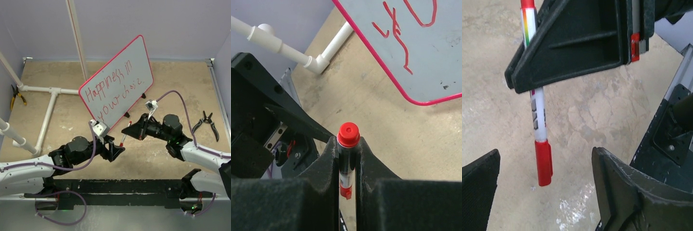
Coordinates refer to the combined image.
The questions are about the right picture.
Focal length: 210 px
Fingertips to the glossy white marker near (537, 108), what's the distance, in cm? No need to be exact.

Something like 3 cm.

